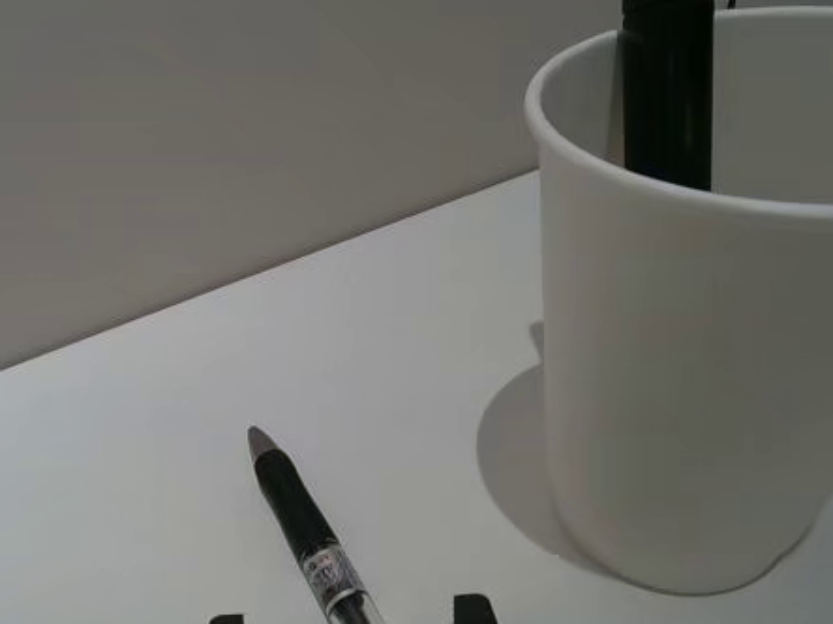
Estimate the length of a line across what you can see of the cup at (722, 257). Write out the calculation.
True span ≈ 13.4 cm
Edge pixels: (722, 14), (722, 589)
Span in pixels = 589 - 14 = 575 px
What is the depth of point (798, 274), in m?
0.106
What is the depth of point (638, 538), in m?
0.175
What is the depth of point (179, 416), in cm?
25.6
